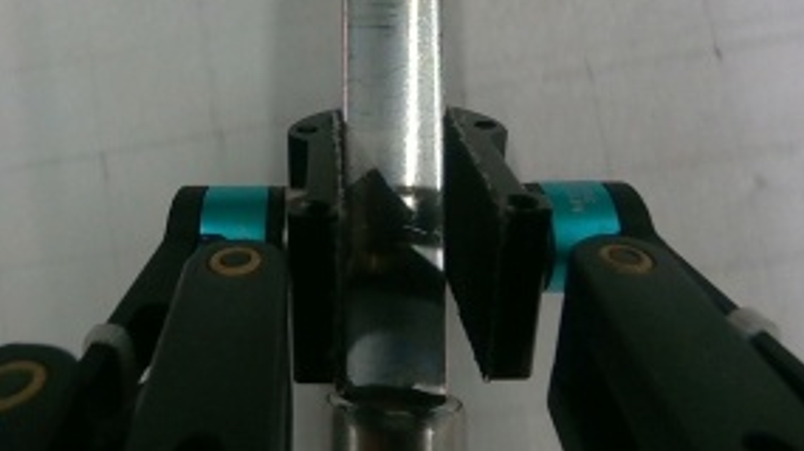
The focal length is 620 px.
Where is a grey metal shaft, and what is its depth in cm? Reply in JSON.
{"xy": [390, 294], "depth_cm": 8.4}
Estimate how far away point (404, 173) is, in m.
0.090
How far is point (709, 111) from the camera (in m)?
0.112
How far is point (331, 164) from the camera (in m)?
0.080
